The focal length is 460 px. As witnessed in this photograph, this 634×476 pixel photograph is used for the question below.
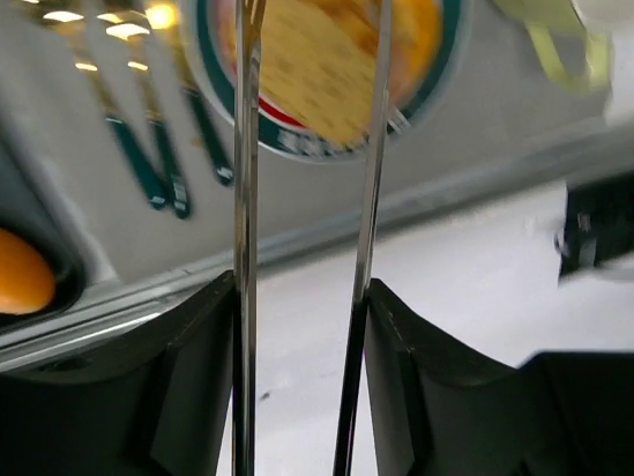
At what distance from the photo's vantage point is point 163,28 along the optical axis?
30.8cm

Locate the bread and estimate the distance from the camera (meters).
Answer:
(312,67), 0.288 meters

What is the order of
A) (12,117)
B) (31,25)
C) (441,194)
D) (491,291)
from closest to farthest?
(31,25) → (12,117) → (441,194) → (491,291)

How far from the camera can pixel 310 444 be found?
21.77 inches

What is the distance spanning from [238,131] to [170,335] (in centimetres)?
27.4

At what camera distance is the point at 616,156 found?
1.457ft

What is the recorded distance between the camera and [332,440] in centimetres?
55.9

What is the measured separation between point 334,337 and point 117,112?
0.973 feet

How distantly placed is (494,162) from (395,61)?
15.9cm

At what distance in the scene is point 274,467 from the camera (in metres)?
0.56

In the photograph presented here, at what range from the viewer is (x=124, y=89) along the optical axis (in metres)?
0.32

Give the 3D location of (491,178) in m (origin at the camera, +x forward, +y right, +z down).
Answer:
(0.427, 0.165, -0.057)

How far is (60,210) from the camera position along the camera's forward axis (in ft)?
1.15

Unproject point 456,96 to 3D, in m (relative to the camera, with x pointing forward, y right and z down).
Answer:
(0.373, 0.116, -0.117)

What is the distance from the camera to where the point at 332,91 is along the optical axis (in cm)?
29.6

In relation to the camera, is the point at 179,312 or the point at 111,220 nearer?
the point at 179,312

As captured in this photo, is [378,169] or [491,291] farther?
[491,291]

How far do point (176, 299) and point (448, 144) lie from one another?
0.28 metres
